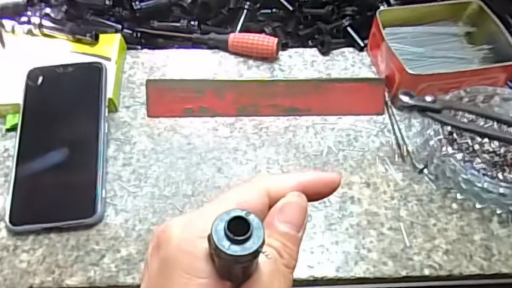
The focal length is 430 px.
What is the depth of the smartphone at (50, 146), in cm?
37.4
